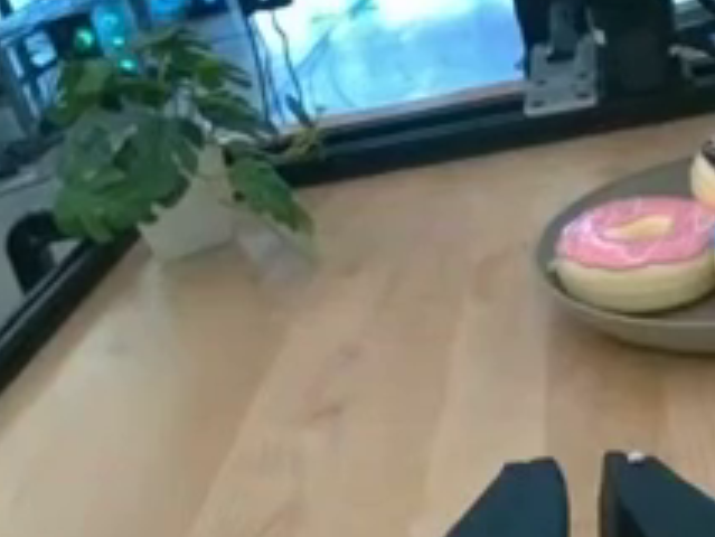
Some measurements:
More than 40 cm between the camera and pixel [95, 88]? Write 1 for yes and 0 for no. 1
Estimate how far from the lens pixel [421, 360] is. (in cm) 51.1 cm
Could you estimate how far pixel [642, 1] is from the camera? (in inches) 28.1 in
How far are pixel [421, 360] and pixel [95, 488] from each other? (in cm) 15.5 cm
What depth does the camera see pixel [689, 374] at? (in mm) 439 mm
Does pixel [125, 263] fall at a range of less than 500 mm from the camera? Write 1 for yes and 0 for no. 0
